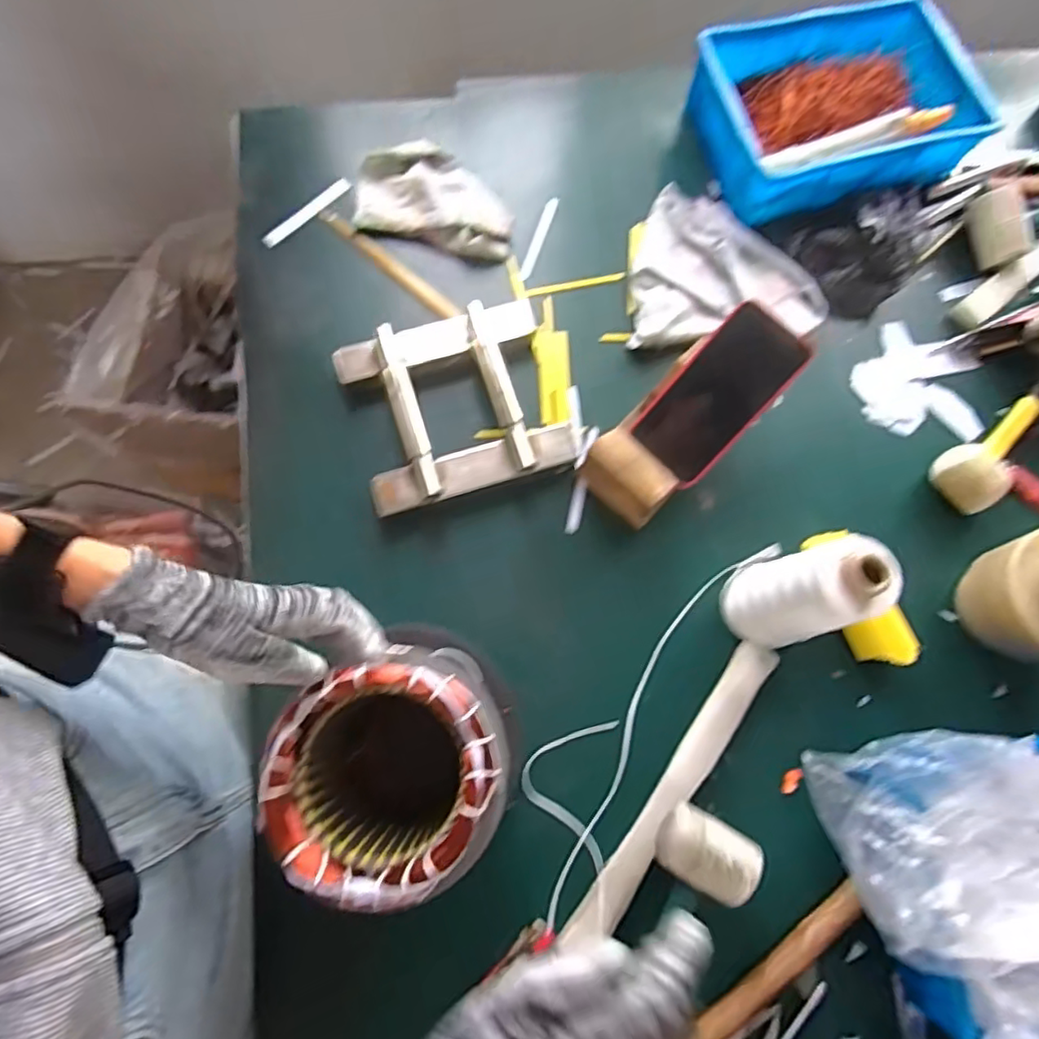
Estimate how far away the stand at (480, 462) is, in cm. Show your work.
Opposite edges: (370, 485), (582, 424)
True size parallel to the image plane ≈ 21.4 cm
Size in the image = √((582 − 370)² + (485 − 424)²) = 221 px
Focal length ≈ 620 px
Depth = focal length × true size ÷ size in the image = 620 × 21.4 ÷ 221 = 60.0 cm
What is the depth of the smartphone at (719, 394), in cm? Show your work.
Opposite edges: (783, 324), (653, 458)
True size parallel to the image plane ≈ 17.1 cm
Size in the image = √((783 − 653)² + (458 − 324)²) = 187 px
Depth = focal length × true size ÷ size in the image = 620 × 17.1 ÷ 187 = 56.7 cm
